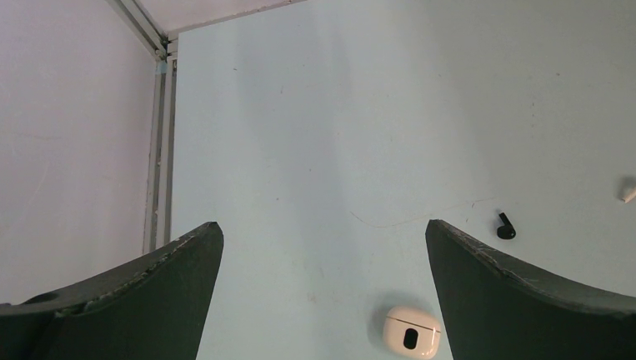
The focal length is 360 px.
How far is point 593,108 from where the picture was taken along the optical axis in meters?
0.421

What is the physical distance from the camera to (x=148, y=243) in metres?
0.498

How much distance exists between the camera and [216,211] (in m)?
0.459

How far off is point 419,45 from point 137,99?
1.431 ft

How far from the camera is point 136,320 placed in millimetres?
86

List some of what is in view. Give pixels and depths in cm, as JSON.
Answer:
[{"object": "beige case", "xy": [413, 332], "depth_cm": 33.8}]

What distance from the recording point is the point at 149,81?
61.0 cm

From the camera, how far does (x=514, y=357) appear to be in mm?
77

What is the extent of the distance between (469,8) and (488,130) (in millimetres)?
209

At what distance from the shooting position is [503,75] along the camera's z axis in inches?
18.21

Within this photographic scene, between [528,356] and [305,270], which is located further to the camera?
[305,270]

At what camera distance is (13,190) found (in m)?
0.341

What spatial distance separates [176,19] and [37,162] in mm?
355

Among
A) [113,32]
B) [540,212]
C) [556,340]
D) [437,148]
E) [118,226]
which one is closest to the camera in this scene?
[556,340]

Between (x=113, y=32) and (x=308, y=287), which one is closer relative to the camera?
(x=308, y=287)

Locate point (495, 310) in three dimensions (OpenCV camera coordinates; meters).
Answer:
(0.044, 0.032, 0.086)

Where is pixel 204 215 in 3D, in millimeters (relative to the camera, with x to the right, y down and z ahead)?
(-144, 45, 460)

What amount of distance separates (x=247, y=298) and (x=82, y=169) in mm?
248
